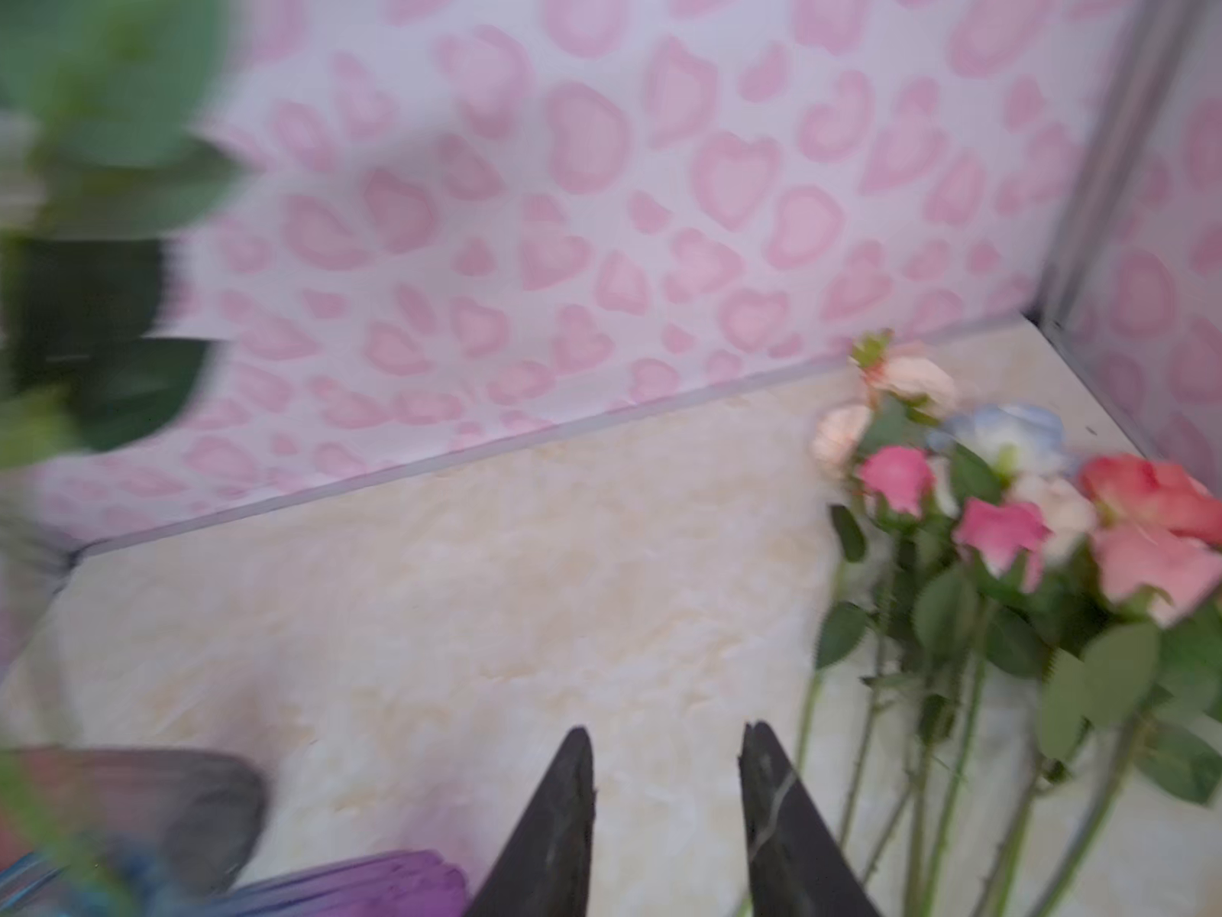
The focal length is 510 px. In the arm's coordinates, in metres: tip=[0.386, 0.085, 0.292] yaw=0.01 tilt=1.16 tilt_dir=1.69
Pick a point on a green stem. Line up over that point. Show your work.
Green stem: at (906, 794)
Going straight down, the gripper lands at: (774, 858)
Gap right in the image: about 0.083 m
Gap up in the image: about 0.028 m
Image right, in the arm's axes = (cos(yaw), sin(yaw)) = (cos(0.01), sin(0.01)) = (1.000, 0.010)
Image up, in the arm's axes = (-sin(yaw), cos(yaw)) = (-0.010, 1.000)
Move = gap right * image right + gap up * image up = 0.083 * (1.000, 0.010) + 0.028 * (-0.010, 1.000) = (0.083, 0.029) m
New position = tip + move = (0.386, 0.085) + (0.083, 0.029) = (0.469, 0.114) m
Length of the move = sqrt(0.083^2 + 0.029^2) = 0.088 m
Lined up already (within 0.02 m)? 0.088 >= 0.02, so no
